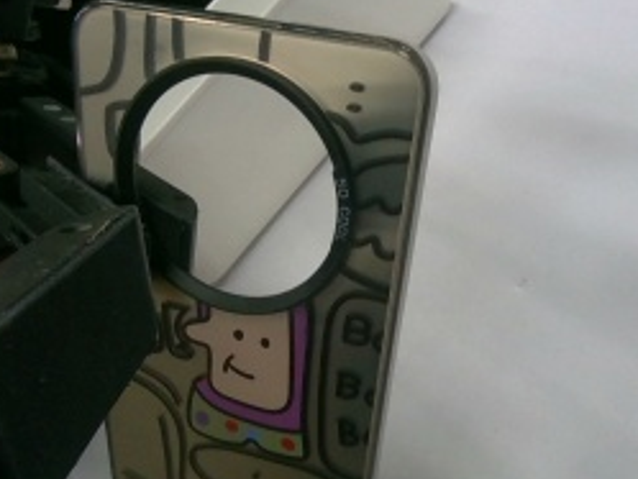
Which is closer to where the photo was taken from, pixel column 603, row 306 or pixel column 559, row 73? Pixel column 603, row 306.
Please determine how far apart pixel column 88, row 206 and pixel column 613, row 80 are. 24.1 cm.
Depth to pixel column 219, row 306, please. 13.2 cm.
If I drew a straight line from pixel column 559, row 73 to pixel column 295, row 188, how long would it be? 17.1 cm.
